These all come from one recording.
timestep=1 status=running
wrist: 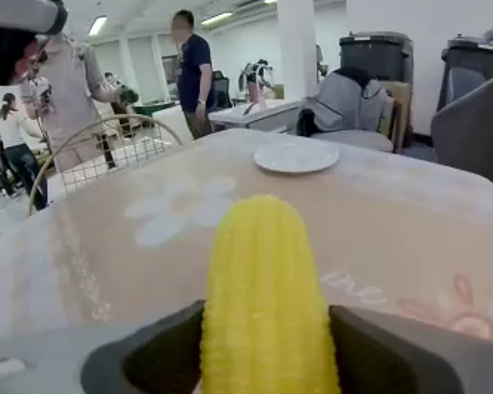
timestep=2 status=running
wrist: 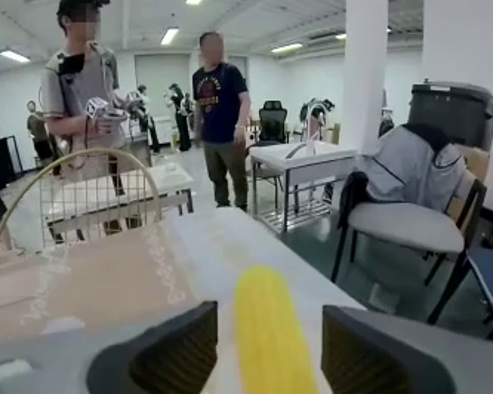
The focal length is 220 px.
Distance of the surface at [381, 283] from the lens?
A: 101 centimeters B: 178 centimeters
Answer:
A
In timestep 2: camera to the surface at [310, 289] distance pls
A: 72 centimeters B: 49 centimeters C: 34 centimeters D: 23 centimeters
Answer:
D
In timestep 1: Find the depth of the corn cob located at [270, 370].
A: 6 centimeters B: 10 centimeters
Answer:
A
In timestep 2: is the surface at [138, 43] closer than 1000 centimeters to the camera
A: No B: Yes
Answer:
B
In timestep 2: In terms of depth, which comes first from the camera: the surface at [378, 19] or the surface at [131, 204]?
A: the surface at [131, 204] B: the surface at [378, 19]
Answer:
A
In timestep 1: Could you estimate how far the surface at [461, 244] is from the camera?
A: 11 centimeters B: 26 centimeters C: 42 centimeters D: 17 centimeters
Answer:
D
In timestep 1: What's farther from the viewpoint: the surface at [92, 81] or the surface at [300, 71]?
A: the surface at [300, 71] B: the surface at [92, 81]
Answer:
A
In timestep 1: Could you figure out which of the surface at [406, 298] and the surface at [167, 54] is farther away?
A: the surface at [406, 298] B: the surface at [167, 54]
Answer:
B
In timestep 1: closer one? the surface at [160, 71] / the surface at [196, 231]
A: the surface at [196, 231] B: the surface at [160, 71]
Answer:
A
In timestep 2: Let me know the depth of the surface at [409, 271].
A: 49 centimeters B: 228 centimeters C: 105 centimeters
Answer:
C
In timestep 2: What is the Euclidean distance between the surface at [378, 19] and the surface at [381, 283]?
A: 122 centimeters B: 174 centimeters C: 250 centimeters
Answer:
B
